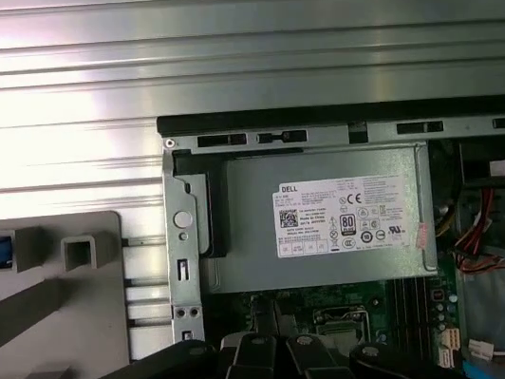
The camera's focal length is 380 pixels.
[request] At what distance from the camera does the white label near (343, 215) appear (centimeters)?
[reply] About 21.8 cm from the camera.
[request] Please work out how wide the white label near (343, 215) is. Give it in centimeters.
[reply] Approximately 4.2 cm.
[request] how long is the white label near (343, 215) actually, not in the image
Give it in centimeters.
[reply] It's 7.7 cm long.
